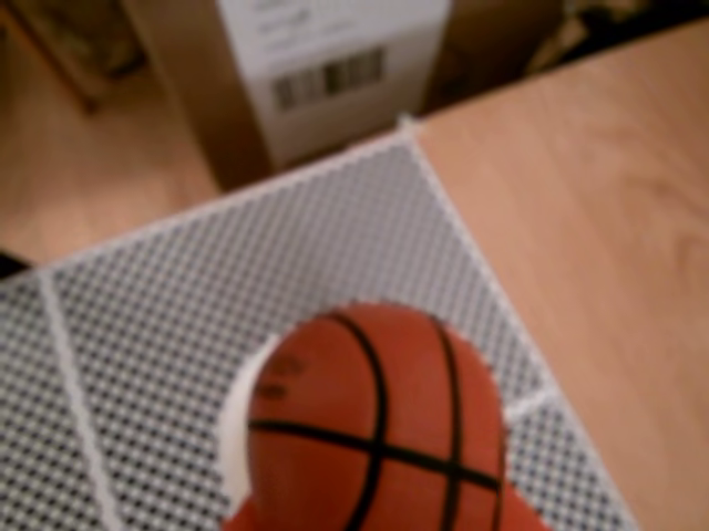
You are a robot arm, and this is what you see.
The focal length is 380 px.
Please report the distance between the lens and the tabletop at <599, 221>.
11.6 in
I'd like to know the distance between the tabletop at <599, 221> and the surface at <632, 356>.
4.0 in
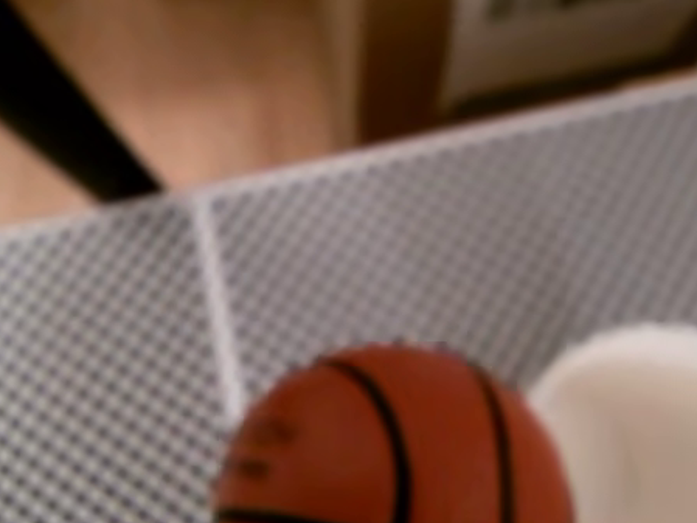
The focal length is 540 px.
Please report the distance between the lens and the cream-white cup at <686, 486>.
7.2 in
I'd like to know the distance between the cream-white cup at <686, 486> and the black bar at <27, 75>.
10.4 in
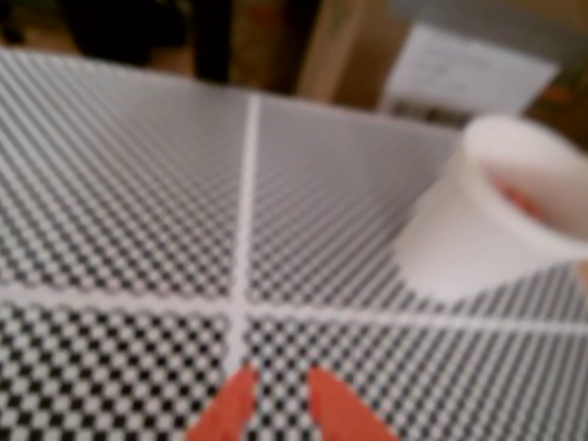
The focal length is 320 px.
Please report the distance between the lens and the surface at <433, 94>.
18.0 in
I'd like to know the distance between the cup at <469, 243> and the surface at <27, 235>.
9.1 in
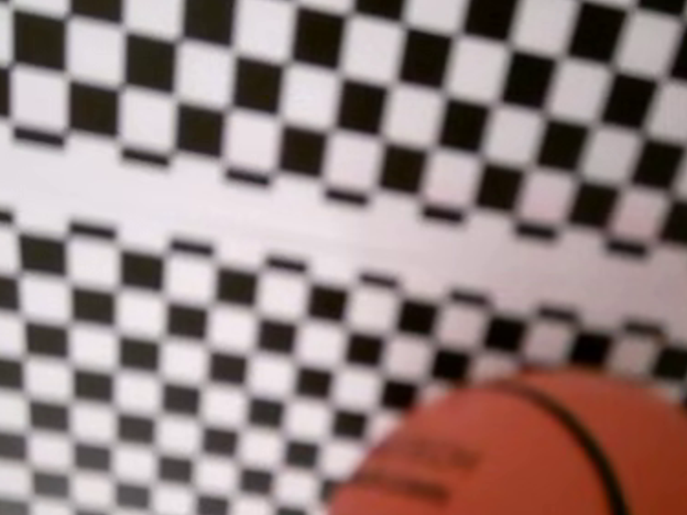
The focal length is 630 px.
Please report the distance between the lens and the surface at <152, 193>.
3.5 in
I'd like to know the distance between the surface at <585, 482> and the surface at <261, 299>.
2.0 in
